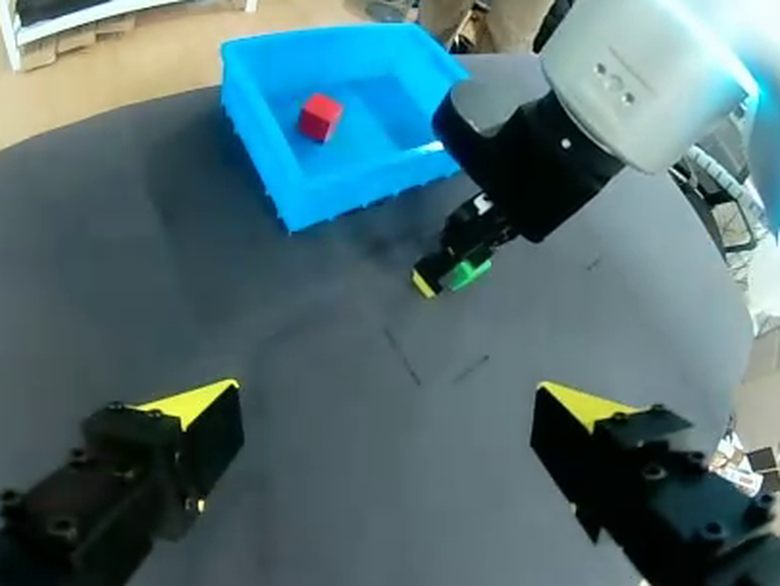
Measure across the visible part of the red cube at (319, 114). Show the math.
Actual size ≈ 4.2 cm
Edge pixels: (310, 139), (327, 96)
Apparent size = √((327 − 310)² + (139 − 96)²) = 46 px
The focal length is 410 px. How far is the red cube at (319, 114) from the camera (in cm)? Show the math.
Distance = focal length × actual size ÷ apparent size = 410 × 4.2 ÷ 46 = 37.4 cm
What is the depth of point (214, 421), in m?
0.09
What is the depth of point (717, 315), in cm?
49.2
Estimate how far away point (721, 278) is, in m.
0.56
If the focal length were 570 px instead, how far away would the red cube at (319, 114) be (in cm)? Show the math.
Distance = focal length × actual size ÷ apparent size = 570 × 4.2 ÷ 46 = 52.0 cm
